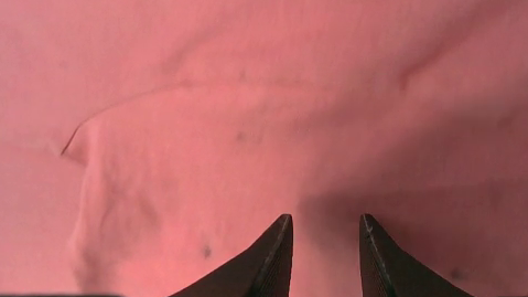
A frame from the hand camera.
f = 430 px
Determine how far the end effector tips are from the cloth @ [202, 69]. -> 2.9 inches
